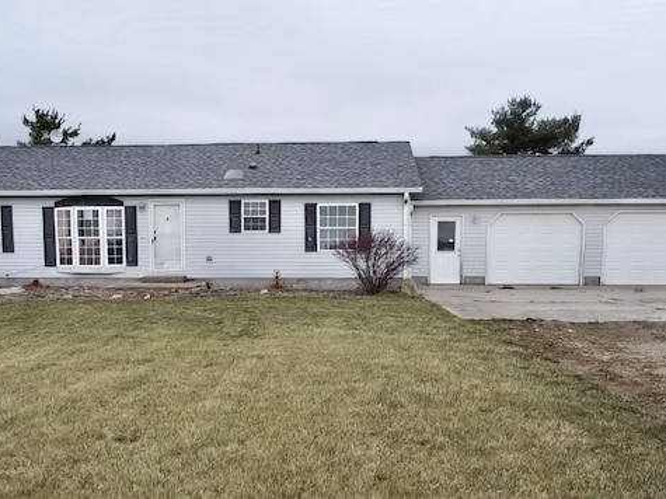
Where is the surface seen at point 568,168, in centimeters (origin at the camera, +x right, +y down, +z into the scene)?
(746, -256, 1640)

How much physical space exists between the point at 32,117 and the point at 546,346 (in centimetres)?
2621

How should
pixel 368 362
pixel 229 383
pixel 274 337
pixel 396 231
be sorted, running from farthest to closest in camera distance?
pixel 396 231 → pixel 274 337 → pixel 368 362 → pixel 229 383

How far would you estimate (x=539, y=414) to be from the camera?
13.8 feet

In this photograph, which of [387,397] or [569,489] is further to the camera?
[387,397]

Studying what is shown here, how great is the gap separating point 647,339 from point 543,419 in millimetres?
4467

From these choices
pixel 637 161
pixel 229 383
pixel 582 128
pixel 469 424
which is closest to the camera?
pixel 469 424

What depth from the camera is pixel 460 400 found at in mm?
4491

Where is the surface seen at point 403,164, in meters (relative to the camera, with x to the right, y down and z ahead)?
(2.07, -2.54, 15.14)

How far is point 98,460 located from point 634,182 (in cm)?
1636

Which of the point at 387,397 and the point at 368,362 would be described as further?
the point at 368,362

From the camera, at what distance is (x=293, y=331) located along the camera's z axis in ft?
24.9

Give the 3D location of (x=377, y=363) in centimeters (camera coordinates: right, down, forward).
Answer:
(50, 129, 568)

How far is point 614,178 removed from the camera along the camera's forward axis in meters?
15.7

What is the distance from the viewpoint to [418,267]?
48.5ft

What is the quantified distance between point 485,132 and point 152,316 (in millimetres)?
24245

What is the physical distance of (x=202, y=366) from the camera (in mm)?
5514

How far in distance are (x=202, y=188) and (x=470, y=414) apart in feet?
36.5

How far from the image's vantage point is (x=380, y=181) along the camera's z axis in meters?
14.0

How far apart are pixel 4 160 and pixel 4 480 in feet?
51.9

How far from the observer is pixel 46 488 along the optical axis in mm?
2824

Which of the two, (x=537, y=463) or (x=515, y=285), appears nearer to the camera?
(x=537, y=463)

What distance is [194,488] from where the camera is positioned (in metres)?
2.84
